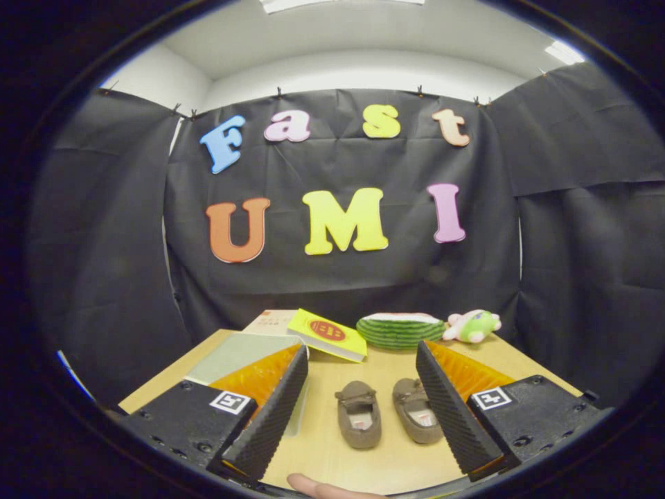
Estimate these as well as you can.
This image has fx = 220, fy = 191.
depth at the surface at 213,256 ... 978 millimeters.
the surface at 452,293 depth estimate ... 898 millimeters.
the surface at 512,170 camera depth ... 797 millimeters.
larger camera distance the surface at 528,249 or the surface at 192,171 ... The surface at 192,171.
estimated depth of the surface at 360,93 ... 896 millimeters.
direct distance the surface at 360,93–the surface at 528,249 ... 1272 millimeters.
